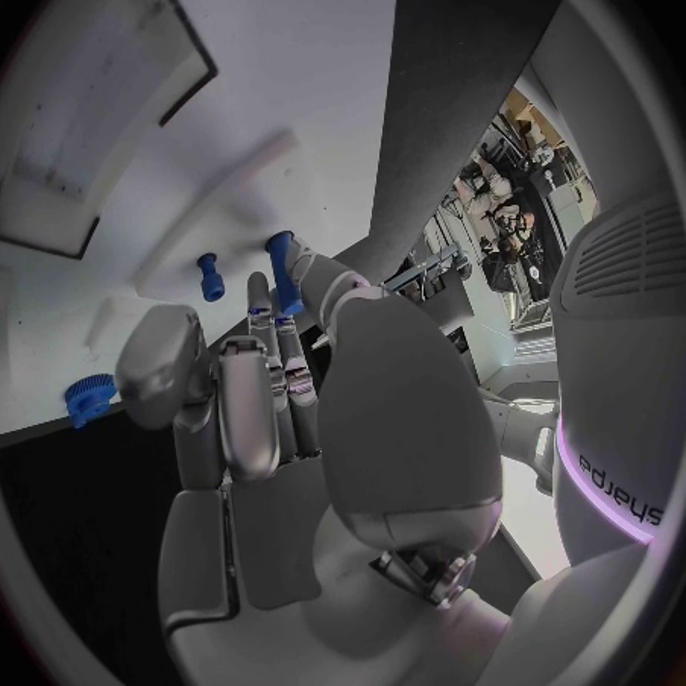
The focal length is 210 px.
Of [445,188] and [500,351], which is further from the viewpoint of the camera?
[500,351]

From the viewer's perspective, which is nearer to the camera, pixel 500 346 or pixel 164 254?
pixel 164 254

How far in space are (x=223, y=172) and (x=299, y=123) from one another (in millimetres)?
38

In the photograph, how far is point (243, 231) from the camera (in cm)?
10.3

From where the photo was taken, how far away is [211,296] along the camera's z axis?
0.100 m

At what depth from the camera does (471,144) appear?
0.146 metres

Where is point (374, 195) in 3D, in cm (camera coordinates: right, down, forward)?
(2.9, -10.7, 16.5)

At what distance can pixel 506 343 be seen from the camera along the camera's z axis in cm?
262.4

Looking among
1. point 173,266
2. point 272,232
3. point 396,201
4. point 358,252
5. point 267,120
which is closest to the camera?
point 267,120

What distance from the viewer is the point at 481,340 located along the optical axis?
2.669m

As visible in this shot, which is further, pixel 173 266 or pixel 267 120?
pixel 173 266

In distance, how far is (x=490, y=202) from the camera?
1820 mm

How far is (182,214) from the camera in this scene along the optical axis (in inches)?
2.75

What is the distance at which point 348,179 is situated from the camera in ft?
0.404

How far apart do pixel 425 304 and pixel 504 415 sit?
3.692 feet

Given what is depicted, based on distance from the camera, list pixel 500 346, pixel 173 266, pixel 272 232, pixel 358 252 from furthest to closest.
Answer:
pixel 500 346 > pixel 358 252 > pixel 272 232 > pixel 173 266

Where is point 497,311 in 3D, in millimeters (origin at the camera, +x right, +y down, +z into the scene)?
(2339, -358, 2586)

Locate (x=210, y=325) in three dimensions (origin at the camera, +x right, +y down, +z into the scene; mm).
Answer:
(-140, -14, 188)

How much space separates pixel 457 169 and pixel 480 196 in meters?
2.535

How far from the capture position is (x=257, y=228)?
0.109 m

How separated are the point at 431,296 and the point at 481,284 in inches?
74.66

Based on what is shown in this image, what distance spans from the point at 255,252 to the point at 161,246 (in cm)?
6.5

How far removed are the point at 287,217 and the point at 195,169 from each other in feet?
0.219
